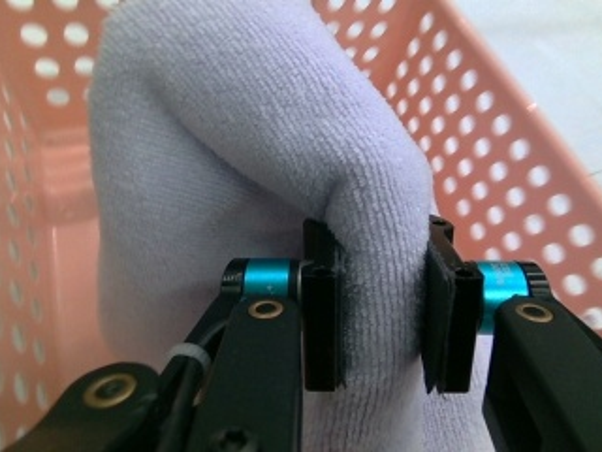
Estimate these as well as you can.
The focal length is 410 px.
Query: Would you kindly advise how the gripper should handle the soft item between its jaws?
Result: Please keep a firm grip on the fabric and lift it slowly so that it doesn't slip or snag.
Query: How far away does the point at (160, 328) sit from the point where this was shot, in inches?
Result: 4.7 inches
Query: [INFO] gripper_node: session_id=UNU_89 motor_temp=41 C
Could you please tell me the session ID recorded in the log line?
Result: The session ID recorded in the log is UNU_89.
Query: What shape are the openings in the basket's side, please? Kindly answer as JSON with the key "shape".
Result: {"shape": "round"}
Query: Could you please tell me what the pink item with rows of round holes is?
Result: A plastic basket.
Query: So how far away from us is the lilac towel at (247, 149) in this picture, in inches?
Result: 3.4 inches
